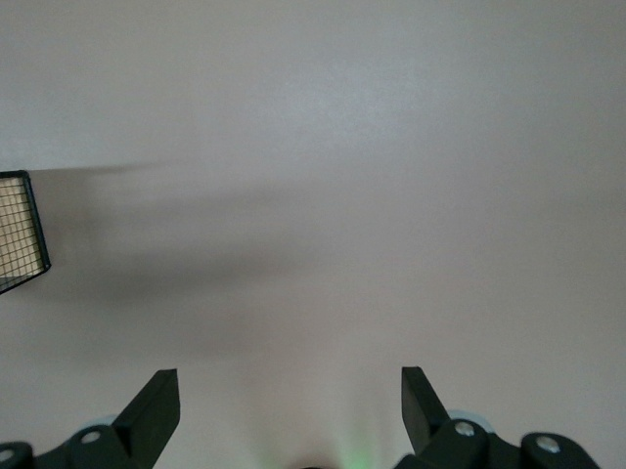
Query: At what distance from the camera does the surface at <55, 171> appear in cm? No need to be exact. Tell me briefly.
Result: Close to 57cm.
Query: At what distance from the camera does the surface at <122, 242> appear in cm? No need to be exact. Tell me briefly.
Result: Close to 60cm.
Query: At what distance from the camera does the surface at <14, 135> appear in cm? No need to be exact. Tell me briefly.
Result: Close to 55cm.
